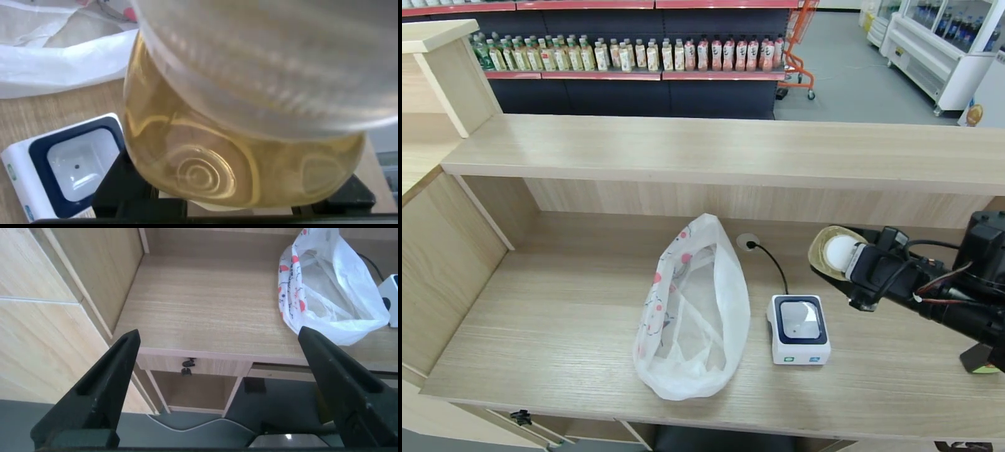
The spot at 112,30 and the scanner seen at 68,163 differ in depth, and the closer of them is the scanner seen at 68,163.
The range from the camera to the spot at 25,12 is twenty-six centimetres.
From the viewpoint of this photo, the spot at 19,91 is twenty-three centimetres away.
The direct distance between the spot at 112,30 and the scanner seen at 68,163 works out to twenty-four centimetres.
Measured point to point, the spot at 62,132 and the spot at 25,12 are eighteen centimetres apart.
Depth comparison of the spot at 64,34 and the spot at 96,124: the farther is the spot at 64,34.
